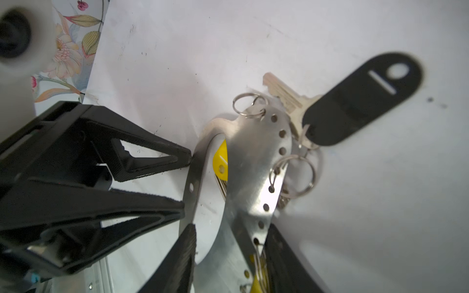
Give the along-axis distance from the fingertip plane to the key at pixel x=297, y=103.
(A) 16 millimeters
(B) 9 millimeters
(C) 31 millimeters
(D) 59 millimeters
(C) 31 millimeters
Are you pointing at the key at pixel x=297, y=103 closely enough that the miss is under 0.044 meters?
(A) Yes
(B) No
(B) No
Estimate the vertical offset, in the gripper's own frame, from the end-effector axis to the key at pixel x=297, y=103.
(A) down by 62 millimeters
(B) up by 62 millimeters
(B) up by 62 millimeters
